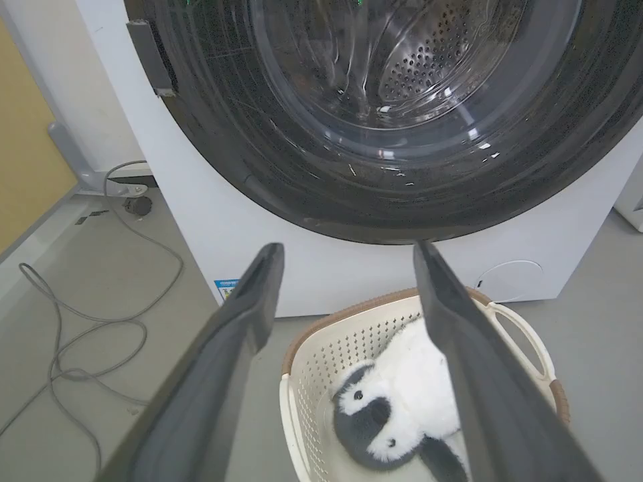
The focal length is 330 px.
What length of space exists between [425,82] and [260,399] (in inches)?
20.60

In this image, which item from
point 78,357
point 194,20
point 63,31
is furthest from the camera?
point 63,31

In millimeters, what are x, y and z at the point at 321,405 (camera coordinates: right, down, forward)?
(-1, 239, 479)

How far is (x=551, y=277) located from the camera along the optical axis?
1.710 feet

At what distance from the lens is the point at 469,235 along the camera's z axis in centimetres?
45.9

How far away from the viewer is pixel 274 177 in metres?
0.376

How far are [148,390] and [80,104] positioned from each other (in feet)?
2.563

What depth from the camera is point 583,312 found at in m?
0.568

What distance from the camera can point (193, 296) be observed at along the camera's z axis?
0.722 metres

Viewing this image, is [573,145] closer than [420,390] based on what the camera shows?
Yes

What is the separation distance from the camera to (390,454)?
1.297ft

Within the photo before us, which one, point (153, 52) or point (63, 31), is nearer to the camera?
point (153, 52)

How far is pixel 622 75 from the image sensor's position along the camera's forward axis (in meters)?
0.269

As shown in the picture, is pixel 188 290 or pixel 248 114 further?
pixel 188 290

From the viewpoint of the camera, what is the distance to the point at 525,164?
34.2cm

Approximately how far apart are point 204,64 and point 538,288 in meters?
0.598

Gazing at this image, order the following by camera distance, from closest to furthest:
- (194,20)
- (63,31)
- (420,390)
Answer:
(194,20)
(420,390)
(63,31)

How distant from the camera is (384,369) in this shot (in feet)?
1.432

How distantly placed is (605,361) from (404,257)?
1.299 ft

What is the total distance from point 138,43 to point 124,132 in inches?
31.14

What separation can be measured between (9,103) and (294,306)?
833 millimetres

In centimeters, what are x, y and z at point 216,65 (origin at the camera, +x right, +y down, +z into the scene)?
(-9.9, -16.4, 30.9)

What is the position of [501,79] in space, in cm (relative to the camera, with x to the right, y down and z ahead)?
(20.6, -18.7, 34.9)
